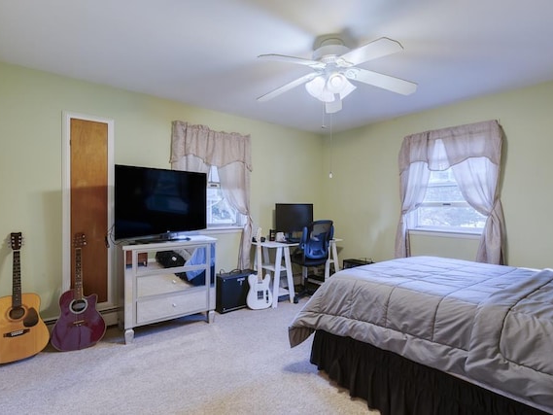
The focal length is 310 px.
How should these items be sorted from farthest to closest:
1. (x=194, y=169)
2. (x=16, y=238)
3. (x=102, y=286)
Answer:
(x=194, y=169) → (x=102, y=286) → (x=16, y=238)

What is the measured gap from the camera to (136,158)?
3288 mm

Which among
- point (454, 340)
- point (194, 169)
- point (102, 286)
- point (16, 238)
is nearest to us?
point (454, 340)

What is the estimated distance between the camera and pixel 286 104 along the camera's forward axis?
354cm

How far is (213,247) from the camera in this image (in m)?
3.27

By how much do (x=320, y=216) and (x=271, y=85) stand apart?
101 inches

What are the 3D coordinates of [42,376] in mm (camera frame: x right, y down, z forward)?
(-1653, 1195, 2219)

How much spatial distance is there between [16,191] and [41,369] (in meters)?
1.46

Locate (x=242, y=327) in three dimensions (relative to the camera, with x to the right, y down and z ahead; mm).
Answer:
(-339, 1201, 3111)

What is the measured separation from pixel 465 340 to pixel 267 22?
2.13 meters

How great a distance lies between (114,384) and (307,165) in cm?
368

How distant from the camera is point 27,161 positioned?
272 centimetres

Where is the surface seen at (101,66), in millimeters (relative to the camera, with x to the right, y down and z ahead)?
(-1478, -1192, 2648)

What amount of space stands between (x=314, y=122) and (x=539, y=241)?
2879 millimetres

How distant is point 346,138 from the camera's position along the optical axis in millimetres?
4705

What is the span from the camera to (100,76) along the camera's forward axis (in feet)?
9.36

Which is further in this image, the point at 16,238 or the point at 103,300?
the point at 103,300

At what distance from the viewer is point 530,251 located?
2.97 metres

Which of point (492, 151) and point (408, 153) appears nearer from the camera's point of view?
point (492, 151)

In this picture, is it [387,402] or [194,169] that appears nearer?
[387,402]

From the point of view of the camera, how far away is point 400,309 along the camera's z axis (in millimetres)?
1762

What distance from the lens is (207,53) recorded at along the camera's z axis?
2397mm

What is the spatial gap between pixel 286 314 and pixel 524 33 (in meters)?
3.19
